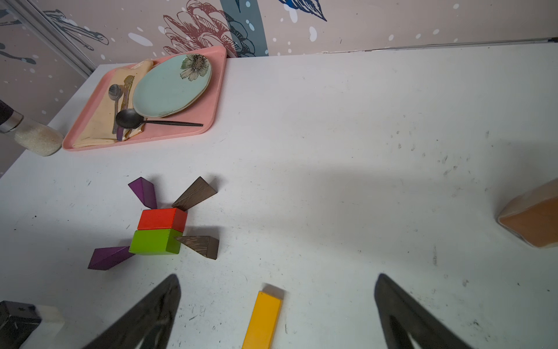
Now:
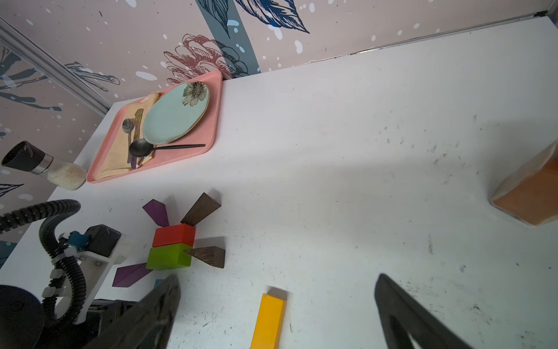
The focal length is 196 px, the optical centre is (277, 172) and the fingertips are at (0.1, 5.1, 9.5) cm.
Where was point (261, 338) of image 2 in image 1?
[254, 337]
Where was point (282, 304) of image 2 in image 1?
[279, 304]
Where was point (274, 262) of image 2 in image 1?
[272, 259]
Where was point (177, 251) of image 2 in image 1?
[166, 236]
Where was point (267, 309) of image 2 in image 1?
[263, 307]
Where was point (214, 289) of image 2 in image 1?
[204, 281]
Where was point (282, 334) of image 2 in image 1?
[276, 334]
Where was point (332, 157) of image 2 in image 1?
[340, 156]
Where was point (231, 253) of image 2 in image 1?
[225, 245]
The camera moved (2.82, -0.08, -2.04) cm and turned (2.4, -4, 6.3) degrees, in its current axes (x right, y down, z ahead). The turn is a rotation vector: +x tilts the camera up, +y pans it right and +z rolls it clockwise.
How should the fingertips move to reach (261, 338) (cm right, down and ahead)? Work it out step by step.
Match in image 1: (254, 337)
Lens distortion: small
With the camera's turn undone = (254, 337) rotated by (-2.4, 4, -6.3) degrees = (286, 352)
Disparity in x = 286 - 261 = 25 px
Pixels from centre = 286 - 277 = 9 px
Depth = (focal length * move right - pixels from centre * move ahead) / disparity = (196 * 2.82 - 9 * (-2.04)) / 25 = (552.72 - (-18.36)) / 25 = 571.08 / 25 = 22.8 cm
Right of the camera ~ -1.9 cm
Down from the camera ~ 18.1 cm
Offset = (right, down, depth) - fingertips = (-1.9, 18.1, 22.8) - (0.1, 5.1, 9.5) = (-2.0, 13.0, 13.3) cm
Would closing now pinch that exact spot? no
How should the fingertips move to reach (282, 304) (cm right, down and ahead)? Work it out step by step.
Match in image 1: (279, 304)
Lens distortion: small
With the camera's turn undone = (279, 304) rotated by (-2.4, 4, -6.3) degrees = (308, 315)
Disparity in x = 308 - 282 = 26 px
Pixels from centre = 308 - 277 = 31 px
Depth = (focal length * move right - pixels from centre * move ahead) / disparity = (196 * 2.82 - 31 * (-2.04)) / 26 = (552.72 - (-63.24)) / 26 = 615.96 / 26 = 23.7 cm
Right of the camera ~ 0.7 cm
Down from the camera ~ 15.0 cm
Offset = (right, down, depth) - fingertips = (0.7, 15.0, 23.7) - (0.1, 5.1, 9.5) = (0.6, 9.9, 14.2) cm
Would closing now pinch that exact spot? no
